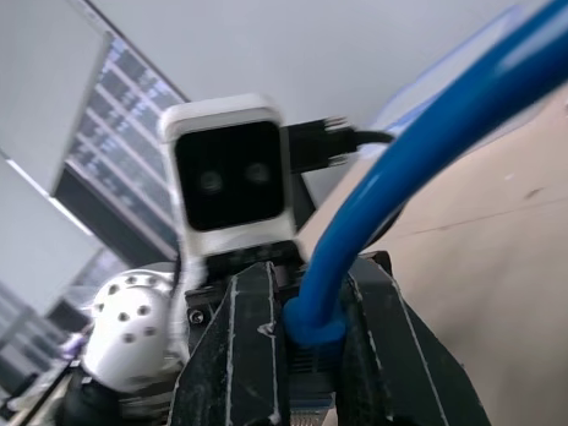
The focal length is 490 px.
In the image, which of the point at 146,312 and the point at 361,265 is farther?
the point at 146,312

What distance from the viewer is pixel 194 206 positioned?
17.8 centimetres

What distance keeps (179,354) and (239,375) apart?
0.679ft

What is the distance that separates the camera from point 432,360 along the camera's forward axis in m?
0.065

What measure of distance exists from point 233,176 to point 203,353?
0.115 m

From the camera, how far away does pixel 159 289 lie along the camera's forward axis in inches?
9.75

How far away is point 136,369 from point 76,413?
0.047 meters

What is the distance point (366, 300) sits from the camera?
0.074m

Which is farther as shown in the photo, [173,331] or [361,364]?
[173,331]

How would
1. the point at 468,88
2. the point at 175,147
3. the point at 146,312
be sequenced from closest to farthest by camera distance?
1. the point at 468,88
2. the point at 175,147
3. the point at 146,312

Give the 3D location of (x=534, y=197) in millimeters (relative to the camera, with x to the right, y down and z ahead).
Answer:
(169, -10, 336)

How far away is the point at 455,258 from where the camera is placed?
13.81 inches

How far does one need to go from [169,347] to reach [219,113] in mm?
135

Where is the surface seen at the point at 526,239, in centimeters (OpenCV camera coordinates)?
(14.9, 1.6, 30.5)

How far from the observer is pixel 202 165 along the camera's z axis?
0.173 m

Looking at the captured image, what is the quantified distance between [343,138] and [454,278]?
18.6 centimetres

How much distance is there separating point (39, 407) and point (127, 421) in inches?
2.60

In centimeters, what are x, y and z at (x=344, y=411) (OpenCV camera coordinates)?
(0.9, 3.0, 7.3)

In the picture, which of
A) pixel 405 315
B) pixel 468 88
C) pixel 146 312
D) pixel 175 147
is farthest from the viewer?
pixel 146 312

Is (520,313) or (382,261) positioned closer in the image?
(382,261)

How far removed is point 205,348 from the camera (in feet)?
0.222

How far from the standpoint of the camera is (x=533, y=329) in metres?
0.241

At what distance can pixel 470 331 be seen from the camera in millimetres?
278
